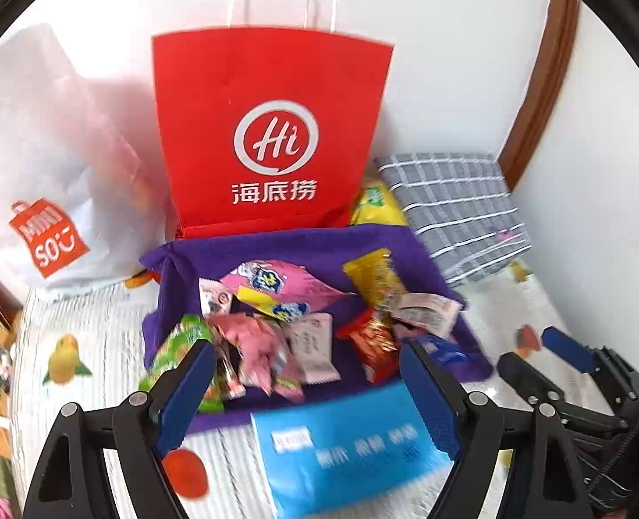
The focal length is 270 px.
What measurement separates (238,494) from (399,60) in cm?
55.8

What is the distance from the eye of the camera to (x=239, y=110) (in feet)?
0.696

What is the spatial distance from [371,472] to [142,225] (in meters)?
0.327

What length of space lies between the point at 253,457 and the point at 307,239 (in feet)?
0.839

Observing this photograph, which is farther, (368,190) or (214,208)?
(368,190)

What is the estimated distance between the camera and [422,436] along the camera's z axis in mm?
166

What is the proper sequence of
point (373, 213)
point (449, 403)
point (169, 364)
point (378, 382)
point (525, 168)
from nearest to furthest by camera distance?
point (449, 403) → point (169, 364) → point (378, 382) → point (373, 213) → point (525, 168)

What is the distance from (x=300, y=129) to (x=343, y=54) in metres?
0.089

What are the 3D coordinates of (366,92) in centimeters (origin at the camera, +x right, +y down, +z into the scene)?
(4.9, -17.1, 23.6)

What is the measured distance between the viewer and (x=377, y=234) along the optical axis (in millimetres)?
367

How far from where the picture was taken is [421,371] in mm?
89

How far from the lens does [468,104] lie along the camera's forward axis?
0.400 m

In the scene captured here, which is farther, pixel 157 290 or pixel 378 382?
pixel 157 290

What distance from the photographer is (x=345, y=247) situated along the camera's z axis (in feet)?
1.179

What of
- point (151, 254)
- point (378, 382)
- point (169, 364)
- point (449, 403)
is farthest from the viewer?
point (151, 254)

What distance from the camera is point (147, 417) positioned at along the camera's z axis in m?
0.058

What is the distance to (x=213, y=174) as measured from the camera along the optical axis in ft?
0.836

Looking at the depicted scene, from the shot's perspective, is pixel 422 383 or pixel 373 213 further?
pixel 373 213

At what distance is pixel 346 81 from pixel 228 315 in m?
0.248

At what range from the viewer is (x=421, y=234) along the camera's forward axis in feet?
1.189

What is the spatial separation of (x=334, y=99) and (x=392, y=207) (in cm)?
19.9

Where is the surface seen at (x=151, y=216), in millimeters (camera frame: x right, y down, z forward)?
(-196, -52, 271)

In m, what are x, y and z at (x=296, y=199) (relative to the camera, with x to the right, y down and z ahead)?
(-0.027, -0.071, 0.314)
